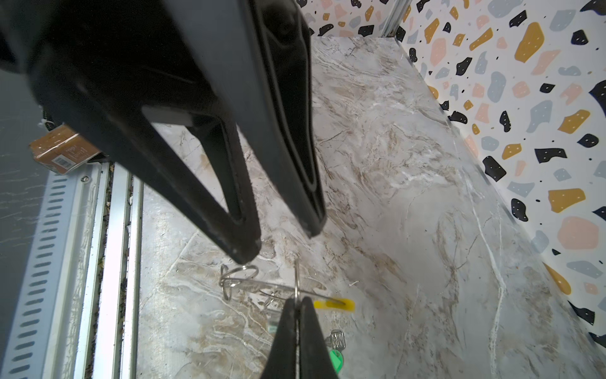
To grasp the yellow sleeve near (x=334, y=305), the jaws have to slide right.
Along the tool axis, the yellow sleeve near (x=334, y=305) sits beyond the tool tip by 0.150 metres.
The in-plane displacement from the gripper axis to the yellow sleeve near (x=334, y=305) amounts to 0.058 metres right and 0.208 metres down.
